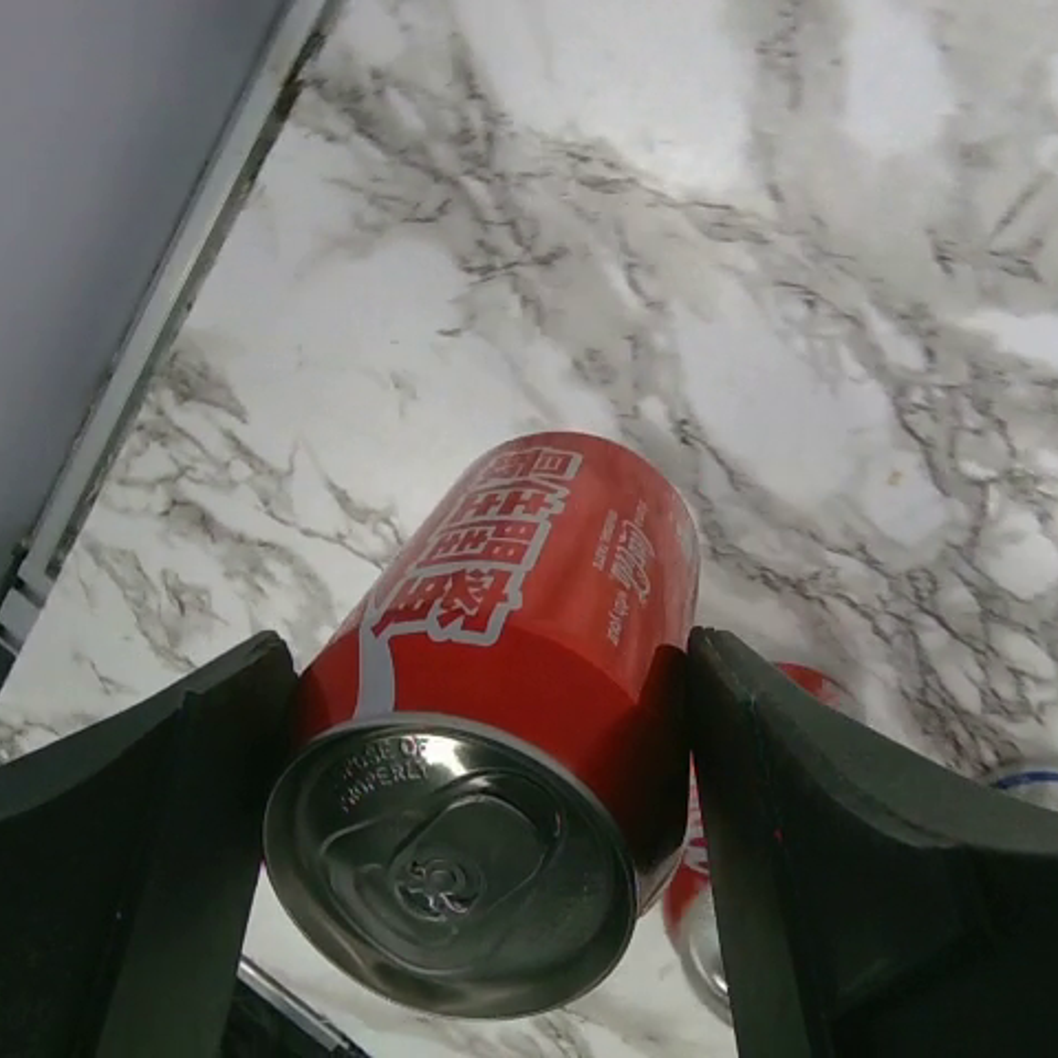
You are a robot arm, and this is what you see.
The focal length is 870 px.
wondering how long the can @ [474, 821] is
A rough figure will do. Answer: Roughly 11cm at its longest.
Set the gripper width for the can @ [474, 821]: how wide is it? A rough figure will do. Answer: The can @ [474, 821]: about 6cm.
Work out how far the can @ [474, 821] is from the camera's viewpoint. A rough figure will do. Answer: Maybe 11cm.
